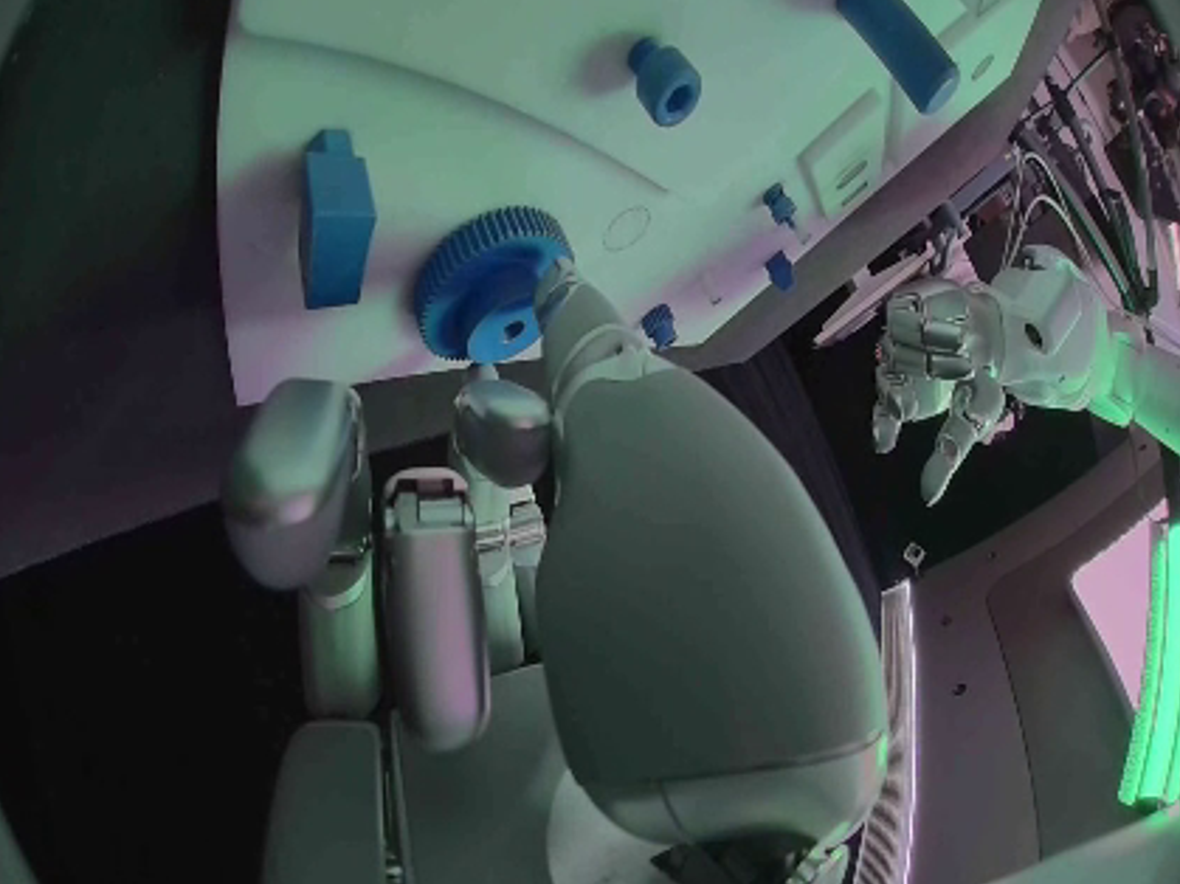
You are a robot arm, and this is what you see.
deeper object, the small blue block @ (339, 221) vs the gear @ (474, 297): The gear
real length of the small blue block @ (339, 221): 3.1 centimeters
